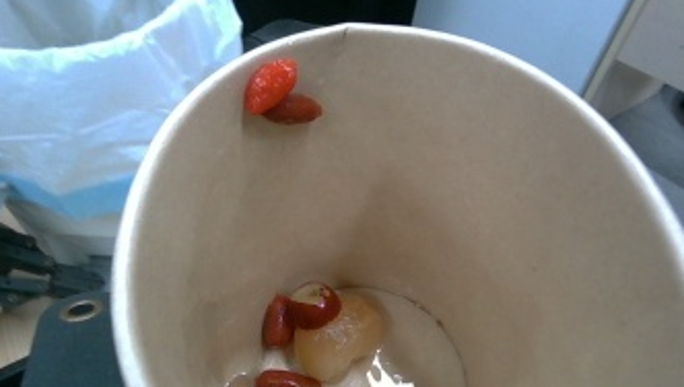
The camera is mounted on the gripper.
For this image, determine the depth of the spot at pixel (71, 167). Report lengths in cm. Format: JSON
=> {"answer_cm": 26.4}
Distance from camera to the spot at pixel (643, 132) minus distance to the spot at pixel (196, 29): what is it (cm)? Format: JSON
=> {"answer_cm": 133.1}
For this image, determine the depth of the spot at pixel (664, 9). Report lengths in cm. Format: JSON
=> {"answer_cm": 117.7}
How far away does the spot at pixel (577, 31) sit from the point where this was shot (cm)? Format: JSON
=> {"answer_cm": 135.5}
How far off is the spot at pixel (351, 44) from whoever took this picture (cm)? Format: JSON
=> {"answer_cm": 9.1}
In this picture, how far from the camera is the spot at pixel (66, 66) (cm)? Format: JSON
=> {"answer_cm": 23.0}
Please determine how far apart the spot at pixel (643, 132) and the spot at pixel (664, 9) are. Report lengths in cm. Format: JSON
=> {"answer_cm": 56.3}
What's the as-the-crow-flies distance from the spot at pixel (66, 66) to the spot at pixel (71, 167) (cm)? Format: JSON
=> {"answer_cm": 6.5}
